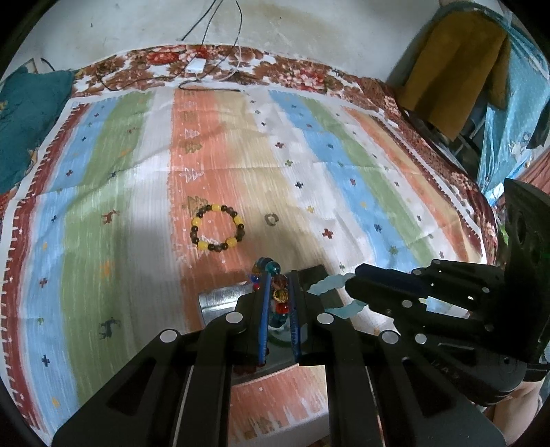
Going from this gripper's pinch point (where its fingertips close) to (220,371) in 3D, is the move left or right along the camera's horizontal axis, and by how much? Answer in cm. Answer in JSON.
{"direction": "left", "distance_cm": 1.7}

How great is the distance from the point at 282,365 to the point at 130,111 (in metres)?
0.62

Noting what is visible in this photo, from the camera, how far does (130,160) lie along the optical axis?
0.30m

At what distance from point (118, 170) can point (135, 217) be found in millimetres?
107

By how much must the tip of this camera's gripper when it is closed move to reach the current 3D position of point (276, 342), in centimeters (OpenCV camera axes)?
(-0.2, 10.3, 9.6)

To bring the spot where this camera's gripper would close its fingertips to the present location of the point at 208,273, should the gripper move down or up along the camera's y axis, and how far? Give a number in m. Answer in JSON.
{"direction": "down", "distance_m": 0.023}

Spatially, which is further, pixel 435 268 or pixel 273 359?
pixel 273 359

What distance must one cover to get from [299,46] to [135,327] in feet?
3.98

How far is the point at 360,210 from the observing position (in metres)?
0.41

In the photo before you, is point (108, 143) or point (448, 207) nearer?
point (108, 143)

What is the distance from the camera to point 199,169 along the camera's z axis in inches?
13.57

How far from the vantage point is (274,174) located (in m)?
0.39

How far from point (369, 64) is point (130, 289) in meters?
1.48

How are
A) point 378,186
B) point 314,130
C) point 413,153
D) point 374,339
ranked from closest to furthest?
1. point 374,339
2. point 378,186
3. point 314,130
4. point 413,153

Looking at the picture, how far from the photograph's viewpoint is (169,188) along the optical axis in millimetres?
304

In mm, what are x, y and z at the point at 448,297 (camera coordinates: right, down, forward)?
(124, 51, 111)

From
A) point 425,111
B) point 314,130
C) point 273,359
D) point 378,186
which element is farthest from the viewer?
point 425,111

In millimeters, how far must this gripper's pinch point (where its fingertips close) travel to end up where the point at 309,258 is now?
182

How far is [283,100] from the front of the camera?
0.61 metres

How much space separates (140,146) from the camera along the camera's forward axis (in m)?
0.33

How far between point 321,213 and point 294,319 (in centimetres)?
30.2

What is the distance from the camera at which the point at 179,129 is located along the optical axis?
390 millimetres

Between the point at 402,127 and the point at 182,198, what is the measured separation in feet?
3.65

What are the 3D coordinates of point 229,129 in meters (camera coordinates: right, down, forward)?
(-0.111, -0.220, 0.432)

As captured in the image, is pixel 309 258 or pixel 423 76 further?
pixel 423 76

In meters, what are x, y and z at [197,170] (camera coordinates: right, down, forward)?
(-0.143, -0.100, 0.342)

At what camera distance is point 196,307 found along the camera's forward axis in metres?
0.22
